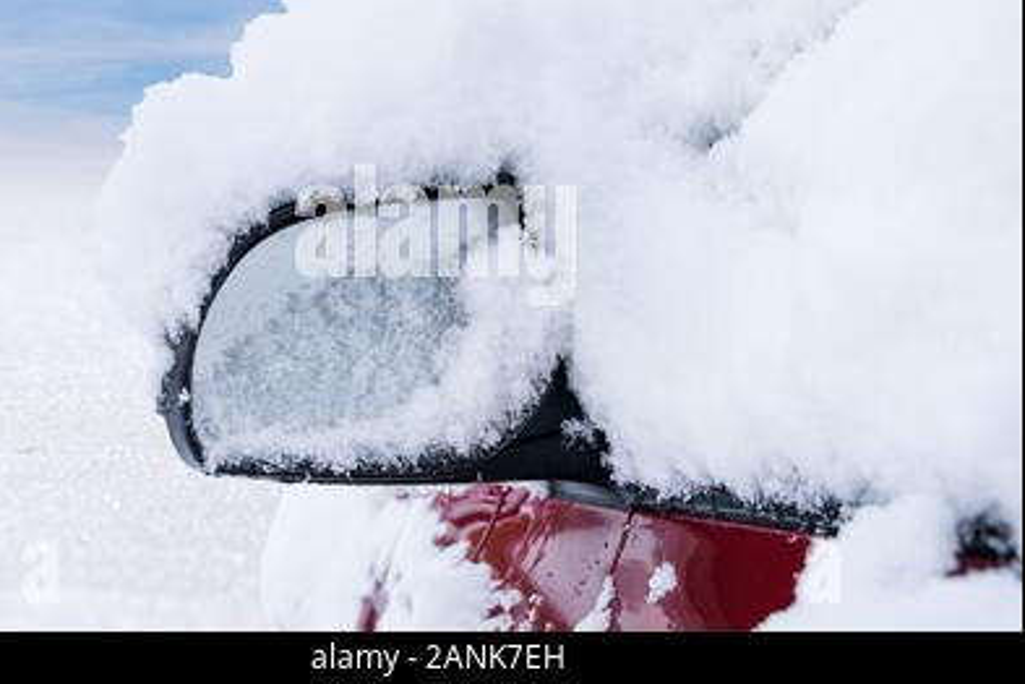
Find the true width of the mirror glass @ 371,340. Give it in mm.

Roughly 165 mm.

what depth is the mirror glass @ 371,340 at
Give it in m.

Roughly 1.166 m.

